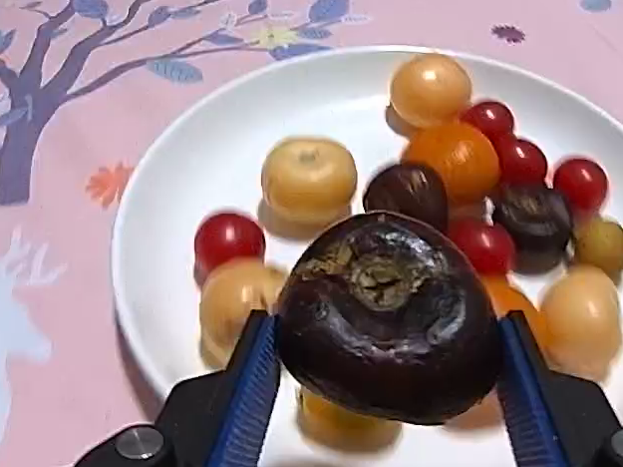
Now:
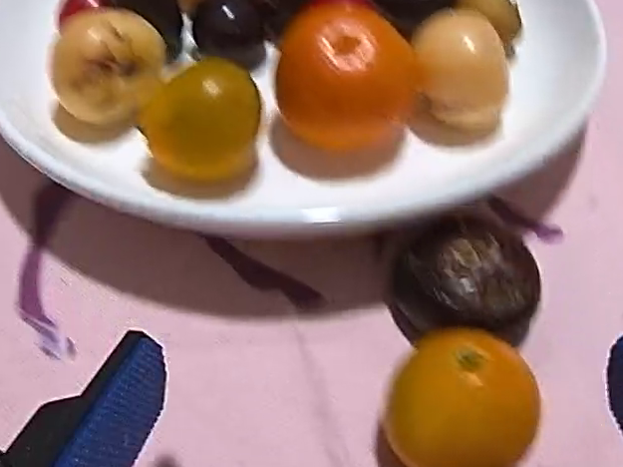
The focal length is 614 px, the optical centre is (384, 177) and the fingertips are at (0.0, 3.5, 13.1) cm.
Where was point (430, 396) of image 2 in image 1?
out of view
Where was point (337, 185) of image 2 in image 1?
[470, 439]
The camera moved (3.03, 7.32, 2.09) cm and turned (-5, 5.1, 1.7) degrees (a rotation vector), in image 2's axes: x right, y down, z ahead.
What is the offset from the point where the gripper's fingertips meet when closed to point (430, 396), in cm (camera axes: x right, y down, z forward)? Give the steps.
In image 1: out of view, so can't triangulate
Depth by eye: about 12.8 cm
Right of the camera: about 1.0 cm
Down from the camera: about 4.8 cm
From the fingertips = (right, down, depth) - fingertips = (1.0, 4.8, 12.8) - (0.0, 3.5, 13.1) = (1.0, 1.3, -0.3) cm
Between the fingers? maybe
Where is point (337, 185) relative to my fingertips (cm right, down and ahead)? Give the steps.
In image 1: (470, 439)
Lens distortion: too large to triangulate
Depth by eye: about 19.9 cm
Right of the camera = (x - centre x) * depth / focal length = (337 - 384) * 19.9 / 614 = -1.5 cm
Down from the camera = (y - centre y) * depth / focal length = (185 - 177) * 19.9 / 614 = 0.3 cm
From the fingertips = (right, down, depth) - fingertips = (-1.5, 0.3, 19.9) - (0.0, 3.5, 13.1) = (-1.5, -3.2, 6.8) cm
Between the fingers? no
